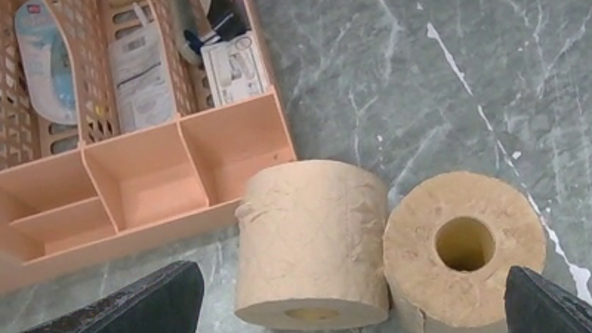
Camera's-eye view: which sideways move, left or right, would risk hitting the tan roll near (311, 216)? Left
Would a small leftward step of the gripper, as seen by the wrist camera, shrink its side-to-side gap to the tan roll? Yes
